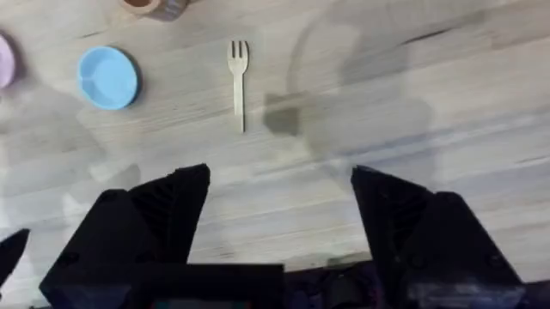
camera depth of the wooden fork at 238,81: 15.3 inches
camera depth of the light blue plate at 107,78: 15.9 inches
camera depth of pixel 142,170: 17.3 inches
